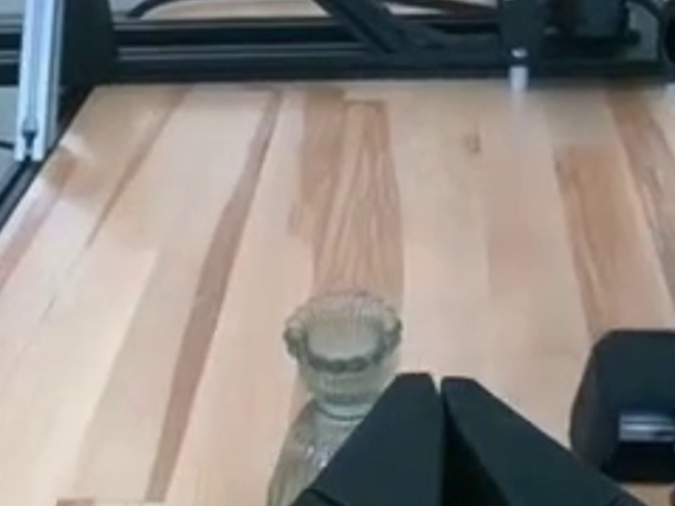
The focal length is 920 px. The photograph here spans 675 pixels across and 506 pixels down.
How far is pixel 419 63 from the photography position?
0.654 meters

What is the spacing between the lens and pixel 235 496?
14.28 inches

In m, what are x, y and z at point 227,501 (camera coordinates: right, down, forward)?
(-0.043, 0.097, 0.360)

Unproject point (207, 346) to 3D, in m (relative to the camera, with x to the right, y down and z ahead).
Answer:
(-0.061, 0.044, 0.435)

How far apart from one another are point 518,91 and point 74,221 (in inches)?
12.03

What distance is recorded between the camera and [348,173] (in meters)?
0.555

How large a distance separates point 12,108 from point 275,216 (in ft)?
0.842

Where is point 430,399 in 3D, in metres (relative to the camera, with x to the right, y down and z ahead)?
(0.010, 0.015, 0.095)

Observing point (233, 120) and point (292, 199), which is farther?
point (233, 120)

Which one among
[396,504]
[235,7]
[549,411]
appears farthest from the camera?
[235,7]

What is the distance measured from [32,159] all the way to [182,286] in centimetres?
18.1

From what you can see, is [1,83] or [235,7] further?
[235,7]

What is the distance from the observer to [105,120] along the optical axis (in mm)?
634

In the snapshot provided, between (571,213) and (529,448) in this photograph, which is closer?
(529,448)

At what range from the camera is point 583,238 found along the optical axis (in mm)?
490

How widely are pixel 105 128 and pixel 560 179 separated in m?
0.300

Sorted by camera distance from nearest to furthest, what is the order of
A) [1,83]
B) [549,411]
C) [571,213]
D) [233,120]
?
[549,411], [571,213], [233,120], [1,83]

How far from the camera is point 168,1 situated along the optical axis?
0.779 m

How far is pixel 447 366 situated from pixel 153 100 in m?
0.338

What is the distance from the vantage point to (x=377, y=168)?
0.560 meters

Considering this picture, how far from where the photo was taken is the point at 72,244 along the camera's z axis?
0.511 m

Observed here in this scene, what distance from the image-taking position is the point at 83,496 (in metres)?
0.366

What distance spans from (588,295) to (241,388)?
175 millimetres
